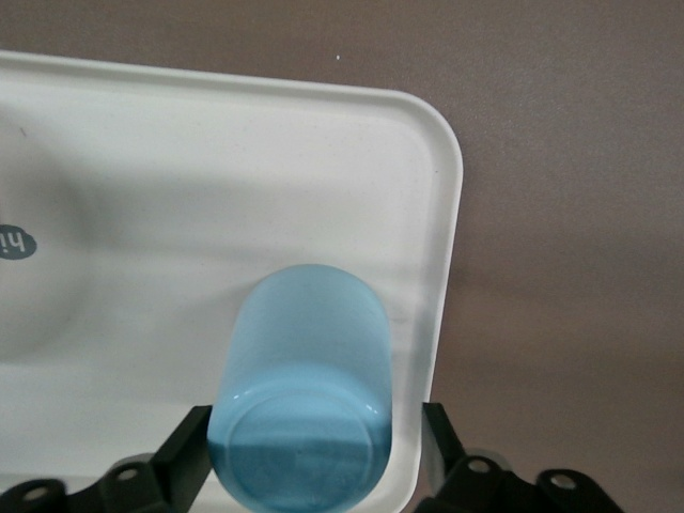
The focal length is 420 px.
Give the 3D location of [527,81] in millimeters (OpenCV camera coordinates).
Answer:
(79, -77, 177)

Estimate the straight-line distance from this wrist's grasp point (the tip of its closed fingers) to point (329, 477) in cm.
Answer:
3.8

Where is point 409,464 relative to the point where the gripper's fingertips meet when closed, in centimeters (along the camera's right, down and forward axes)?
(4.4, 4.5, 5.3)

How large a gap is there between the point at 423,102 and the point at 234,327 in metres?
0.132

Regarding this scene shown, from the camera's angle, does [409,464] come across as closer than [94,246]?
No

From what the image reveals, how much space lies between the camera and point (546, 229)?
0.635 feet

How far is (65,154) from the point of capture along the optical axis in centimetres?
17.4

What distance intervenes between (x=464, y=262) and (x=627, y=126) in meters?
0.094

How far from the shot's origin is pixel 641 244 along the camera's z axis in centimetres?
19.8

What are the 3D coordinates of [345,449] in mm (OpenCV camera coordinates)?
(0, 57, 125)

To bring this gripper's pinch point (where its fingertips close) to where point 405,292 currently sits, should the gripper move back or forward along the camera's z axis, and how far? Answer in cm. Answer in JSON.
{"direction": "forward", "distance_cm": 3.1}

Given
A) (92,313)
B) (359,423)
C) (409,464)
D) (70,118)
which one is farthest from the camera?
(409,464)

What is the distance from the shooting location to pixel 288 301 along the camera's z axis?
161mm

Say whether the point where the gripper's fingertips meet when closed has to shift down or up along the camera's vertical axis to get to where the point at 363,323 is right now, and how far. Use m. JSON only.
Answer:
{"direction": "up", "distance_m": 0.038}

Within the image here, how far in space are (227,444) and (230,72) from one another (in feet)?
0.465

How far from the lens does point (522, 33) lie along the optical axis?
0.173 meters

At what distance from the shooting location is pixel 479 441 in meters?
0.219

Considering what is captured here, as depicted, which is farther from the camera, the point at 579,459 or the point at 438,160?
the point at 579,459

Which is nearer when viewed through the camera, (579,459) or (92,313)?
(92,313)

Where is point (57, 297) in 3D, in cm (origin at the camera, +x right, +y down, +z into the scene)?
(-13.3, 1.7, 18.9)

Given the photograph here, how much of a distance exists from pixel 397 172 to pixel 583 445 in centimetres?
18.0

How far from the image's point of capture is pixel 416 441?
21.4cm

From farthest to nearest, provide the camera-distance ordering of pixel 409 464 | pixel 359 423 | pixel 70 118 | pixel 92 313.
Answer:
1. pixel 409 464
2. pixel 92 313
3. pixel 70 118
4. pixel 359 423

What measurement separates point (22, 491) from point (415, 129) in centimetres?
17.4

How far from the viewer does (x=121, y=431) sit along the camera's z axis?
0.206 meters

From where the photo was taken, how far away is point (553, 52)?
0.574 feet

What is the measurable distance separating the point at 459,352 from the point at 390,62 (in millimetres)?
138
